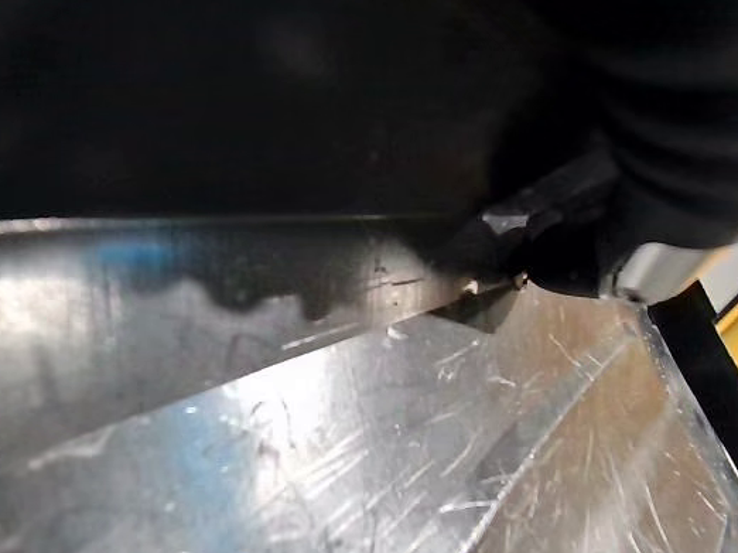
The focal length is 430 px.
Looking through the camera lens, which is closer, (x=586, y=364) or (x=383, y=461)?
(x=383, y=461)

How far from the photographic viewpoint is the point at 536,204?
0.249 ft

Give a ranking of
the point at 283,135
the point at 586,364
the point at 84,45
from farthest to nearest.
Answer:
1. the point at 586,364
2. the point at 283,135
3. the point at 84,45

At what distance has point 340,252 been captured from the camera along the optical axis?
0.09 metres

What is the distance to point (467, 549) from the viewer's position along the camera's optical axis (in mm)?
85

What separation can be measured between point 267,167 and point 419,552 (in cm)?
8.8

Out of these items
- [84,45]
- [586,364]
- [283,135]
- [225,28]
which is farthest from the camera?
[586,364]

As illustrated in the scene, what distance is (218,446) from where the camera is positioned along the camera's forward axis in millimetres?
84

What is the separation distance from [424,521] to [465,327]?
5.2 cm

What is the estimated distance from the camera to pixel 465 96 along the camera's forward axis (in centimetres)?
8.2

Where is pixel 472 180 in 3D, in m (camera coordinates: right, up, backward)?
(0.023, 0.021, -0.097)

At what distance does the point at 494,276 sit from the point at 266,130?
7.6 cm

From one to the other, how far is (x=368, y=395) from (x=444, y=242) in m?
0.04

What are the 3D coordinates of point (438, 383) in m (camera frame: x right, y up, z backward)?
(0.018, -0.027, -0.104)

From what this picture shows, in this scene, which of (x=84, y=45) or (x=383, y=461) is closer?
(x=84, y=45)

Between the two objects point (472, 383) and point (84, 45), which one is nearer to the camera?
point (84, 45)

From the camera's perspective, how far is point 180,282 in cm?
8.4

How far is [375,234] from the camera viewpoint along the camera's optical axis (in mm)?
87

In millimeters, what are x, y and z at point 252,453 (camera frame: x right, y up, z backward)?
(-25, -38, -89)

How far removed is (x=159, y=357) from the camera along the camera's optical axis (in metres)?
0.08

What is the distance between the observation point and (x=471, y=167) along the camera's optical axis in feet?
0.31

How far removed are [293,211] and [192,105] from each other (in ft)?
0.09

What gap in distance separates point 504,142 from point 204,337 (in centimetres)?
7.1
